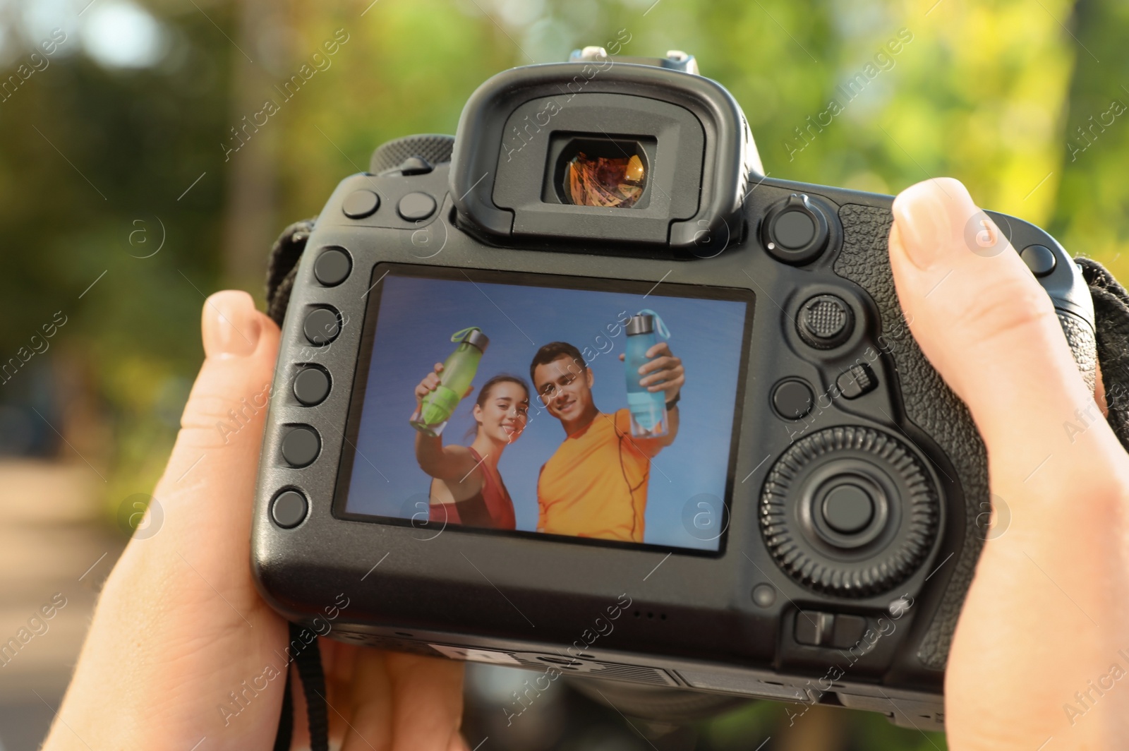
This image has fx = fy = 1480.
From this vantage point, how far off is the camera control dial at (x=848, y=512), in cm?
about 25.7 centimetres
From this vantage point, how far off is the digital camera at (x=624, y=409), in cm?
about 26.6 centimetres
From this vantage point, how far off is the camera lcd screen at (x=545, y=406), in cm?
about 26.9 centimetres
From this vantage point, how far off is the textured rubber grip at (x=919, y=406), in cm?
about 26.1 centimetres
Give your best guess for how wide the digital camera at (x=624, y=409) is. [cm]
about 13.8 centimetres
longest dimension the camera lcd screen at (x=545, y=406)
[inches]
about 2.8 inches
